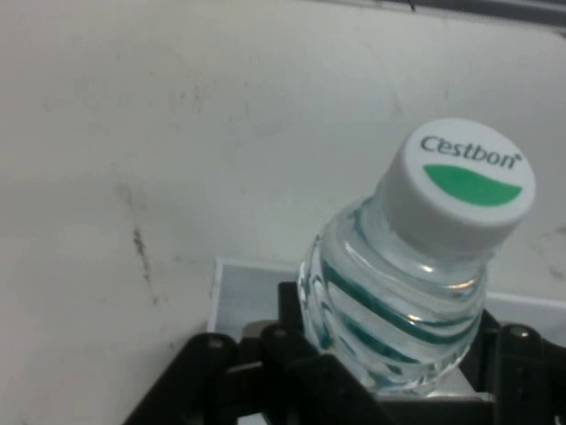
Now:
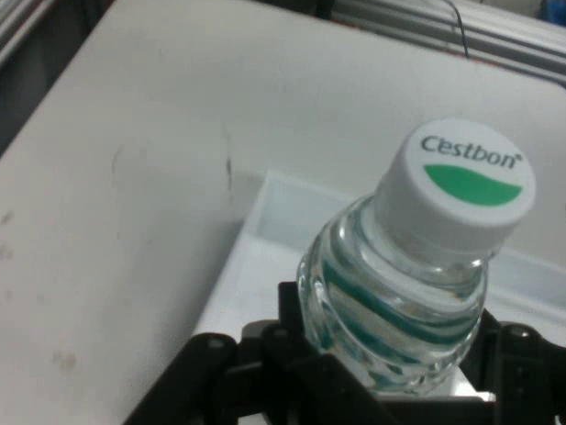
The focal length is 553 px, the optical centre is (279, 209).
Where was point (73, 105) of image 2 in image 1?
out of view
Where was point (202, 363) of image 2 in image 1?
on the gripper
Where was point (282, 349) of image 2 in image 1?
on the gripper
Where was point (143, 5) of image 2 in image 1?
out of view
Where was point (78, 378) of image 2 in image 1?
out of view
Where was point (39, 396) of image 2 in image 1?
out of view
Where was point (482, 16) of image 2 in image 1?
out of view
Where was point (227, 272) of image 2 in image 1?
out of view
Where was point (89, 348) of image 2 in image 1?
out of view
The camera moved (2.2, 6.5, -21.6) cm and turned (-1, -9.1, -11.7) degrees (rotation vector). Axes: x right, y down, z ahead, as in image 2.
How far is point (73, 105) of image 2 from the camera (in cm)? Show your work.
In image 1: out of view, so can't triangulate
Estimated depth ~ 61.7 cm
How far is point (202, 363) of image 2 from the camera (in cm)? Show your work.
In image 1: it moves with the camera, so can't triangulate
Estimated depth ~ 12.0 cm
